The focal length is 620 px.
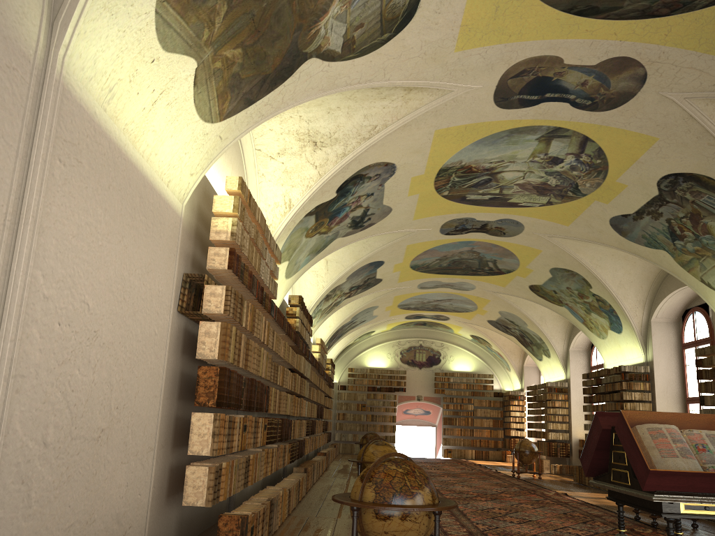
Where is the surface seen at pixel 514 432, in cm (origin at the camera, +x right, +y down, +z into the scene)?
(860, 831, 3382)

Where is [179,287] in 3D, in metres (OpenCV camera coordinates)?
(-2.23, 0.09, 7.76)

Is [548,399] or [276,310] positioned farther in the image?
[548,399]

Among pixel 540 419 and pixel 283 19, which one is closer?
pixel 283 19

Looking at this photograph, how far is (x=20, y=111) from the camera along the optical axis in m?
4.12

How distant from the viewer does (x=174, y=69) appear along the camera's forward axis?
5942 millimetres

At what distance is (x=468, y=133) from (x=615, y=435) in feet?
23.5

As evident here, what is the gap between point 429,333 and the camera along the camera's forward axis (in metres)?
37.3

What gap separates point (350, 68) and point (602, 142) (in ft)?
20.4

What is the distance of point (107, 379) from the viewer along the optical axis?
5.47 m

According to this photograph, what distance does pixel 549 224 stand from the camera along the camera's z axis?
17116 mm

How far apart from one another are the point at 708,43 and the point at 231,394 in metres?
8.40

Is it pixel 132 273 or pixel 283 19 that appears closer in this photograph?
pixel 132 273

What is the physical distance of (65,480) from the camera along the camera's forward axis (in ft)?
15.7

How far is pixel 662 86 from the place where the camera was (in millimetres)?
10220

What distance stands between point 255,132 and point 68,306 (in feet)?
22.0

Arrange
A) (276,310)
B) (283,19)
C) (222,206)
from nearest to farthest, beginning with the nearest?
(283,19)
(222,206)
(276,310)

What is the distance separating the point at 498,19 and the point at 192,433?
22.6 ft

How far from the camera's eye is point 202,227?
8.67m

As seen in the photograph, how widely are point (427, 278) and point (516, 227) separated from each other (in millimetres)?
7036

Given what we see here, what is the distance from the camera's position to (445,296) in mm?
28193

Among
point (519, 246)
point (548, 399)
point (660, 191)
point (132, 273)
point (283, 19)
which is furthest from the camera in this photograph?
point (548, 399)

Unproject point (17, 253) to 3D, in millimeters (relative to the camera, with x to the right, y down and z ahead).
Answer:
(-2236, -175, 4067)
